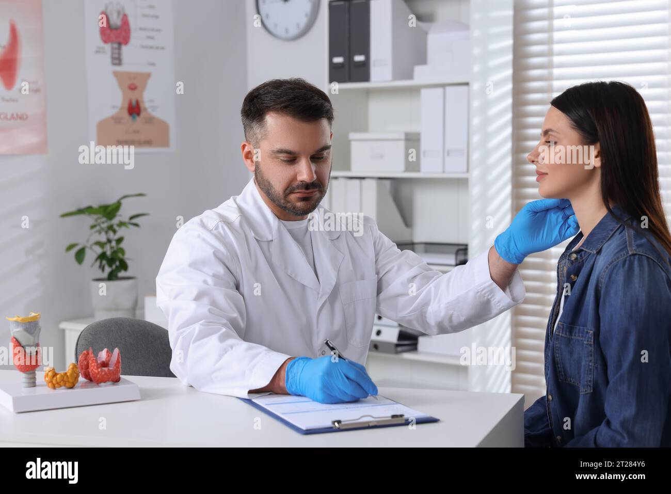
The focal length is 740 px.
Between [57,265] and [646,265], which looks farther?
[57,265]

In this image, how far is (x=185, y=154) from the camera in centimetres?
343

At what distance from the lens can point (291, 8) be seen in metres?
3.42

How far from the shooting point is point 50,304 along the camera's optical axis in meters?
2.91

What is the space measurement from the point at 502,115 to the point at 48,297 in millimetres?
1863

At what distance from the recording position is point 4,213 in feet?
8.93

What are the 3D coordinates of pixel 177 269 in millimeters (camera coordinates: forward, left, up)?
(1589, 337, -47)

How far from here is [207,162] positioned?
3537mm

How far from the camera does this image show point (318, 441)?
3.59ft

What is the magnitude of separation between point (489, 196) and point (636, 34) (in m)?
0.74

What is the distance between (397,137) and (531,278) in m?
0.74

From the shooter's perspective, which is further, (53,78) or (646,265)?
(53,78)

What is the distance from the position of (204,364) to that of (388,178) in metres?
1.86

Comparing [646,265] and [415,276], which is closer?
[646,265]

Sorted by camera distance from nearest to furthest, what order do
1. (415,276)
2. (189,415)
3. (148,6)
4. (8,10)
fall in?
1. (189,415)
2. (415,276)
3. (8,10)
4. (148,6)

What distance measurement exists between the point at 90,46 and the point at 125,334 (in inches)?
64.9

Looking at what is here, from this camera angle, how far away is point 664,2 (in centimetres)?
249

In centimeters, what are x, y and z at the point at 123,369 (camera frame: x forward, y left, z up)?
(177, 51, -29)

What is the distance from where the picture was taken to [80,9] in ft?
9.70

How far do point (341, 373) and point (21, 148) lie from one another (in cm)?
200

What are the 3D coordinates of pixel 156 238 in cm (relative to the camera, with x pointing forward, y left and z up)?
(332, 80, 4)

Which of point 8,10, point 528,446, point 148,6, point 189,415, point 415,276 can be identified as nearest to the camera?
point 189,415

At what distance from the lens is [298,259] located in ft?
5.79
